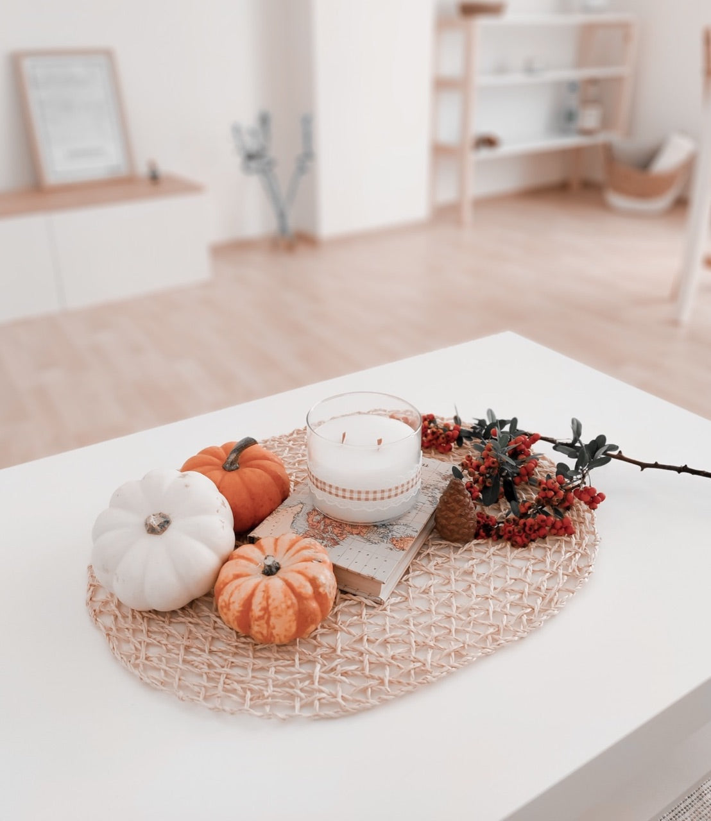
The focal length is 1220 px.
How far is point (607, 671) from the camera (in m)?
0.935
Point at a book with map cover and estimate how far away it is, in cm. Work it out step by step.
Location: (364, 544)
Endpoints: (249, 540), (432, 527)
Size in pixels = sqrt((432 - 249)^2 + (540 - 527)^2) = 183 px
Physical size ≈ 15.6 cm
Depth = focal length * physical size / size in pixels = 1220 * 15.6 / 183 = 104.0 cm
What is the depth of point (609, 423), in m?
1.277
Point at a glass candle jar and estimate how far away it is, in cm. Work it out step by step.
Location: (364, 457)
Endpoints: (362, 392), (365, 522)
Size in pixels = sqrt((365 - 362)^2 + (522 - 392)^2) = 130 px
Physical size ≈ 11.1 cm
Depth = focal length * physical size / size in pixels = 1220 * 11.1 / 130 = 104.2 cm
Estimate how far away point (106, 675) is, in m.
0.940
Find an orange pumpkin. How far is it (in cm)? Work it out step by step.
Location: (276, 589)
Endpoints: (217, 609), (332, 569)
Size in pixels = sqrt((332 - 217)^2 + (609 - 569)^2) = 122 px
Physical size ≈ 9.4 cm
Depth = focal length * physical size / size in pixels = 1220 * 9.4 / 122 = 94.0 cm
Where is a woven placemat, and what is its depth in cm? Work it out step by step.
Location: (357, 630)
Endpoints: (131, 671), (587, 576)
Size in pixels = sqrt((587 - 131)^2 + (671 - 576)^2) = 466 px
Physical size ≈ 36.8 cm
Depth = focal length * physical size / size in pixels = 1220 * 36.8 / 466 = 96.3 cm
